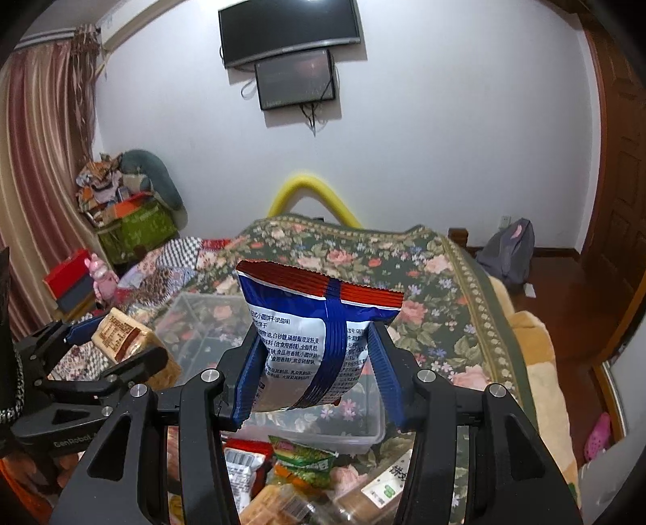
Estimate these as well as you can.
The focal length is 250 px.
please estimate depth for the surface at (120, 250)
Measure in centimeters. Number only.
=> 125.3
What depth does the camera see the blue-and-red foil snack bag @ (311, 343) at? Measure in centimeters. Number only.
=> 10.0
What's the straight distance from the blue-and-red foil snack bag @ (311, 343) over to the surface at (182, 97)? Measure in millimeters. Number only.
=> 1698
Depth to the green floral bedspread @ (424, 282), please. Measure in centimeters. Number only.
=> 42.3
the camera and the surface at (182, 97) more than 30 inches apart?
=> Yes.
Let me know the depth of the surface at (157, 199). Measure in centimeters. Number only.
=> 138.8
